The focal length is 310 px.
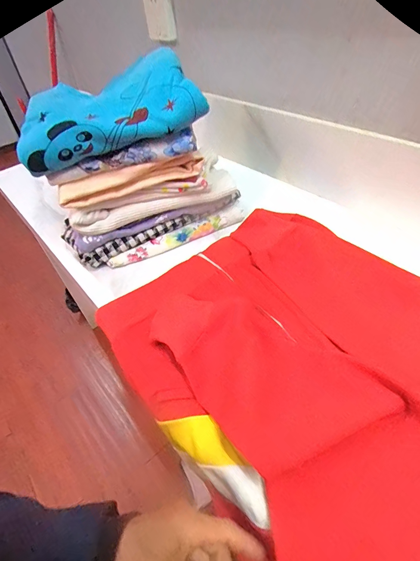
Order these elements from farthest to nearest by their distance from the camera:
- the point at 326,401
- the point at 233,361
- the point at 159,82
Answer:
the point at 159,82 > the point at 233,361 > the point at 326,401

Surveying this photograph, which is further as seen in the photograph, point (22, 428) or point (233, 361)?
point (22, 428)

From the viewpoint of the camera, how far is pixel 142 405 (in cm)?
108.1

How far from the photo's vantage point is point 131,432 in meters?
1.054

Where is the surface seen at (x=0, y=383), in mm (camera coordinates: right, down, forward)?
(-760, 373, 1128)

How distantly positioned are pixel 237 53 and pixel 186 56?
0.158 metres

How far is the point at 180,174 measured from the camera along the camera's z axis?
501 mm

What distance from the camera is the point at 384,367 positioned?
422 mm

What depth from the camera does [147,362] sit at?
40.3cm

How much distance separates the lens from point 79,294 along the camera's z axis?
1.245 meters

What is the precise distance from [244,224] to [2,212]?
75.4 cm

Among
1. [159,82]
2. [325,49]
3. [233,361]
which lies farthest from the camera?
[325,49]

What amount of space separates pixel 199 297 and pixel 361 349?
24.0 cm

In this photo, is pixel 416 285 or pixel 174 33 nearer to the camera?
pixel 416 285

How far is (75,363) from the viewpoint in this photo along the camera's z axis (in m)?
1.224

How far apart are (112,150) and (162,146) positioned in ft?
0.225

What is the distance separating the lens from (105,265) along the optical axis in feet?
1.780

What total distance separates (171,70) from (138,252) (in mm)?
277

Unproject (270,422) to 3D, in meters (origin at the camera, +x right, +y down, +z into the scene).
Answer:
(0.063, 0.149, 0.327)

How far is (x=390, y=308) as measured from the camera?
18.10 inches

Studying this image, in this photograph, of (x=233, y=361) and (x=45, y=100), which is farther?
(x=45, y=100)

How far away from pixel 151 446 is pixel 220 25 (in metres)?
1.148

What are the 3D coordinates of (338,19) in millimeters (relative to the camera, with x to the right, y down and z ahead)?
(193, -390, 466)
